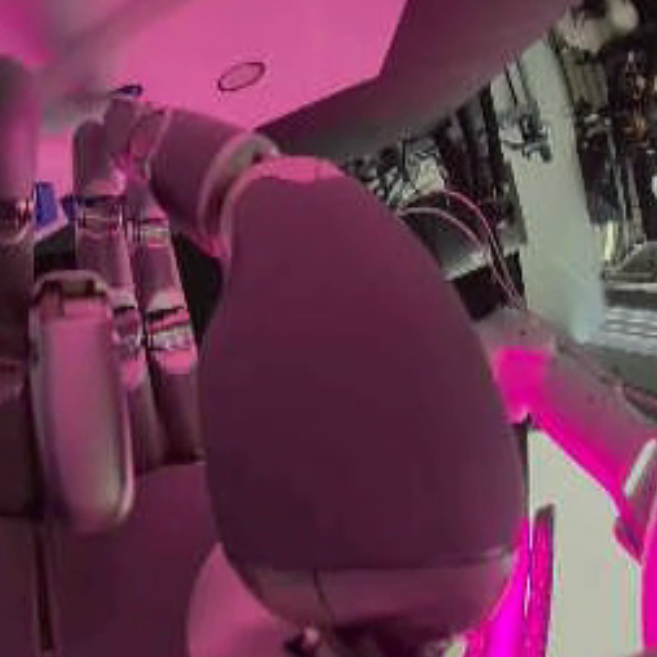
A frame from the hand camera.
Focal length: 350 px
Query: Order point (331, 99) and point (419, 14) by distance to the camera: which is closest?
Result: The closer one is point (419, 14).
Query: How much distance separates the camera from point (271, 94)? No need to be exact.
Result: Roughly 17 cm from the viewpoint.
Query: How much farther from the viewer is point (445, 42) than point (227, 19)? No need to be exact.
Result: Approximately 12 cm.
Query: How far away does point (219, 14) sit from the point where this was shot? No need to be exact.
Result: About 9 cm.
